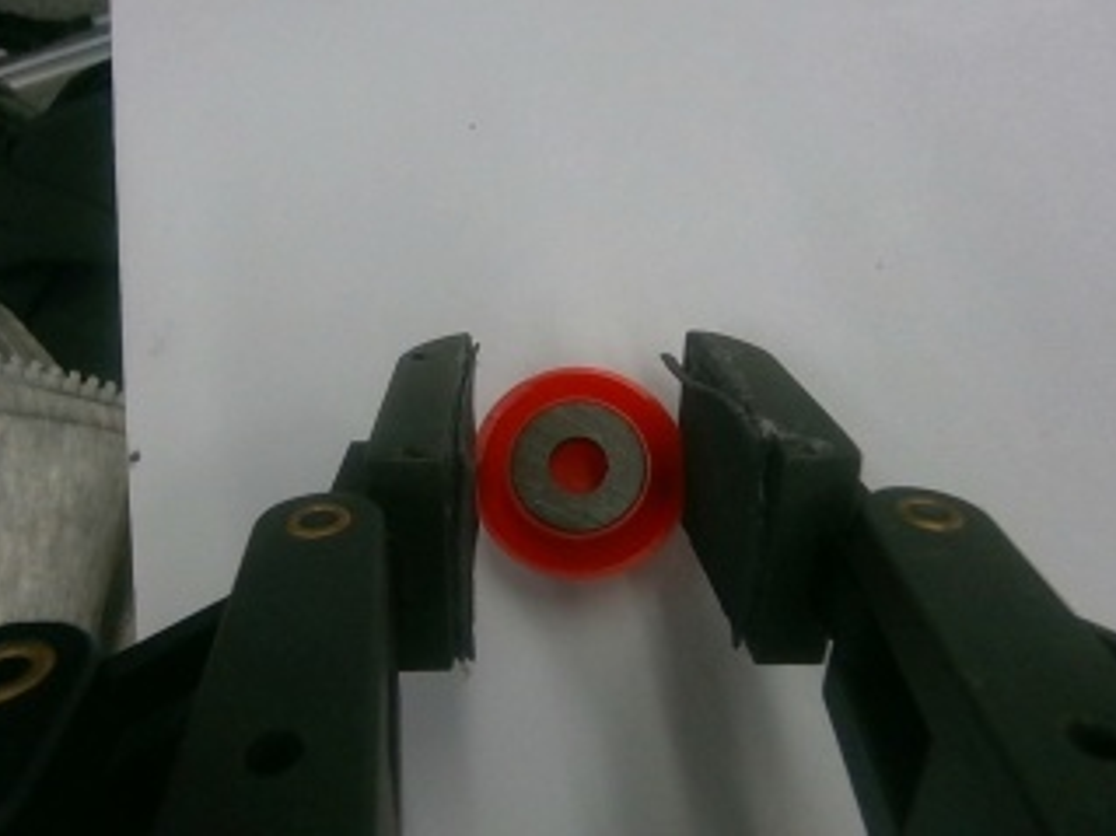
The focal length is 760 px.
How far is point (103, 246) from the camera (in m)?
0.207
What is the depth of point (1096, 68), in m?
0.124
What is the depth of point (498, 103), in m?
0.139
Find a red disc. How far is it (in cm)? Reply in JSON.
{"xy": [568, 550], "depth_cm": 9.2}
